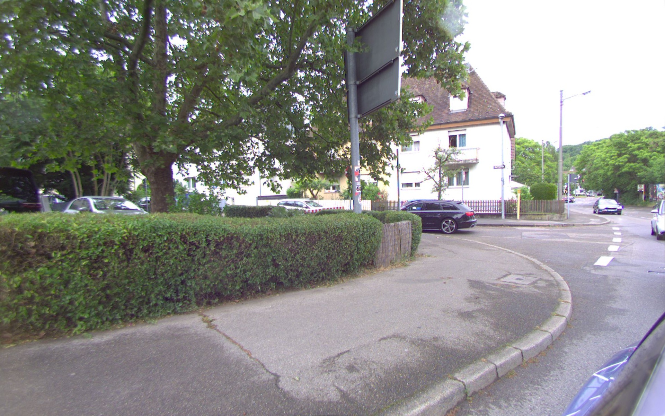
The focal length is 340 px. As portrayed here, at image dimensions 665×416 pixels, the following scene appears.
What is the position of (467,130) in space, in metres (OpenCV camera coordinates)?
(10.45, -5.34, 25.83)

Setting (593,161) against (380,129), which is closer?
(380,129)

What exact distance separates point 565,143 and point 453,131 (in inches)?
403

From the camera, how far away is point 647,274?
7058 millimetres

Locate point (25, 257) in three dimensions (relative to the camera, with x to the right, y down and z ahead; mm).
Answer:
(-2707, 461, 3078)

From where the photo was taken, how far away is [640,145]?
174 feet

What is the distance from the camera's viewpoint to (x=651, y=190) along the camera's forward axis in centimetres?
5559

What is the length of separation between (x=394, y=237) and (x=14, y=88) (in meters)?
7.27

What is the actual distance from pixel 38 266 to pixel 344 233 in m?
3.72

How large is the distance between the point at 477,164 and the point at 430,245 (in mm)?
17809

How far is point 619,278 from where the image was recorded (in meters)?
6.77

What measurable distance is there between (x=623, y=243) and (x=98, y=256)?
14761mm

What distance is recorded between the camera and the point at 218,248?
4243 mm

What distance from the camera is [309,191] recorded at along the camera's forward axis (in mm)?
32917

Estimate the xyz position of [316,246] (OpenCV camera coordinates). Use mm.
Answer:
(-172, 610, 5103)

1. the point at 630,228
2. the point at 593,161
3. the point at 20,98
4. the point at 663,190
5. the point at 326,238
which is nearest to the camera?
the point at 326,238

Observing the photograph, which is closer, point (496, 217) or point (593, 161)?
point (496, 217)

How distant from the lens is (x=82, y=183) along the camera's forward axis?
20.0 meters

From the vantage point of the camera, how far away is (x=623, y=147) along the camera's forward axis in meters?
57.1

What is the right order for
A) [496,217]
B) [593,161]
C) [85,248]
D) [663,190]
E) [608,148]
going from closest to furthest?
1. [85,248]
2. [496,217]
3. [663,190]
4. [608,148]
5. [593,161]

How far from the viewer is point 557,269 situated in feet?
24.8

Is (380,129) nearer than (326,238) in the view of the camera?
No

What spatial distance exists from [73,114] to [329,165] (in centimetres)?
711
